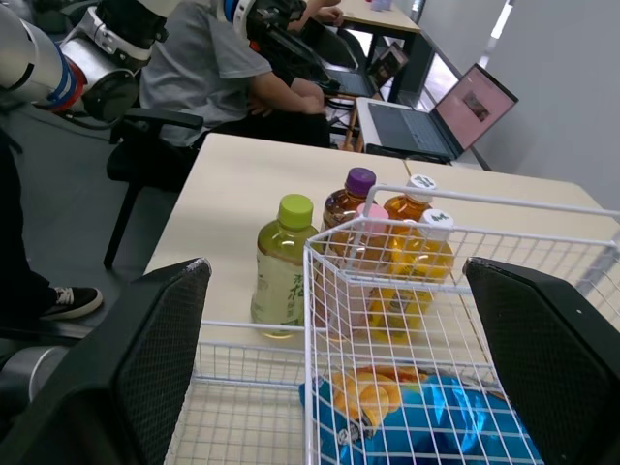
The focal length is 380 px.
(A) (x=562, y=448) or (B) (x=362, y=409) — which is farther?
(B) (x=362, y=409)

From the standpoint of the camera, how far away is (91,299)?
1.120 m

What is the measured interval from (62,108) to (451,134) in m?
1.048

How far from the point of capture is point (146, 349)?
0.208 ft

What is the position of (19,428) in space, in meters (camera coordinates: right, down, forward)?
(-0.040, 0.026, 0.051)

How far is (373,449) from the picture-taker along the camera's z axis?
0.734 ft

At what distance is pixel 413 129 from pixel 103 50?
969mm

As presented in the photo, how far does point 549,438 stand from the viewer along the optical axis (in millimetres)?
69

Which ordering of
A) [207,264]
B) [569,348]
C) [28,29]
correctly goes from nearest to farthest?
[569,348] → [207,264] → [28,29]

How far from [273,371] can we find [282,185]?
1.075ft

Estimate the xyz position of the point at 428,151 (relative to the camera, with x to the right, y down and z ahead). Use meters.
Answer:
(0.328, -0.234, 1.062)

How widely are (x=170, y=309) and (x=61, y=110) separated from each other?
383 millimetres

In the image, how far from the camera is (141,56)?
0.374 metres

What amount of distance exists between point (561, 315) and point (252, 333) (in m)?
0.352

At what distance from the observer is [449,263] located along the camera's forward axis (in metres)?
0.348

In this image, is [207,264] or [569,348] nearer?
[569,348]

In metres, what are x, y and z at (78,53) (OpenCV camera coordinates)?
(-0.219, -0.171, 0.353)

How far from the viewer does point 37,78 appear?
316mm

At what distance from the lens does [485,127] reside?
1032 mm

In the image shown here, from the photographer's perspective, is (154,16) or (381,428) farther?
(154,16)

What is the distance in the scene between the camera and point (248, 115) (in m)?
1.098

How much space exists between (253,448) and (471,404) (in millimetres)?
172

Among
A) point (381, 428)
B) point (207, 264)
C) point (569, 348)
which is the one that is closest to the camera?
point (569, 348)
